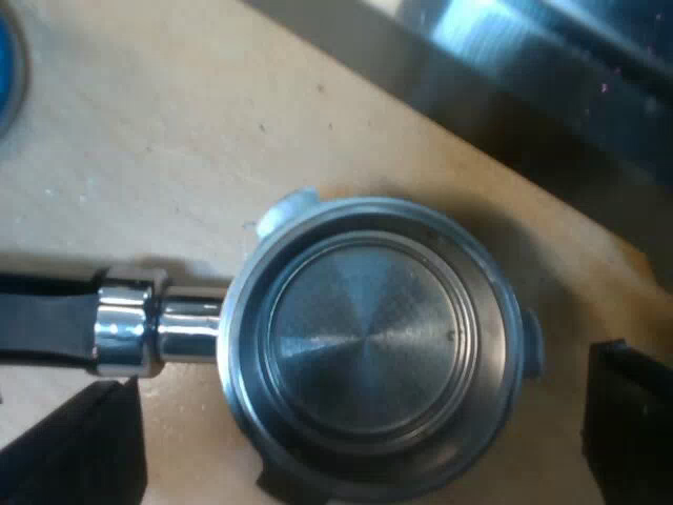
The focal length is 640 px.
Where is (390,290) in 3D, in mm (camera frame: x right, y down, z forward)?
(10, 6, 143)

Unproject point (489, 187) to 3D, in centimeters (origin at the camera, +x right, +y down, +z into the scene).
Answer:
(3.7, -2.0, 16.5)

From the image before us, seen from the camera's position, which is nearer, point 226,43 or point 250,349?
point 250,349

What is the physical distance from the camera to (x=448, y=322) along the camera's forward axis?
0.468 ft

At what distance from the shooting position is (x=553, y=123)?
116mm

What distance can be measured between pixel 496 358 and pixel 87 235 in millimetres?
108

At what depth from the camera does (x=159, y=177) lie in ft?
0.551

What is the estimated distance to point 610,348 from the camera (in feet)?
0.315

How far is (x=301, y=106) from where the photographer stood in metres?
0.167

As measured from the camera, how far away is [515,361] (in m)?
0.130

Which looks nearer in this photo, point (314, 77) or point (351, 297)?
point (351, 297)

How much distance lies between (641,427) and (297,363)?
0.075 m

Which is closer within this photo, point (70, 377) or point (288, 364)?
point (288, 364)

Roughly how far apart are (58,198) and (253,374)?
7.9 centimetres

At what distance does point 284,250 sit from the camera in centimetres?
13.0

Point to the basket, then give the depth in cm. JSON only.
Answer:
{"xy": [373, 342], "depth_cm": 14.3}

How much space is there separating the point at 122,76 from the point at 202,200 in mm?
38

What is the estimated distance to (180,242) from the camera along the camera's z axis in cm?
16.8
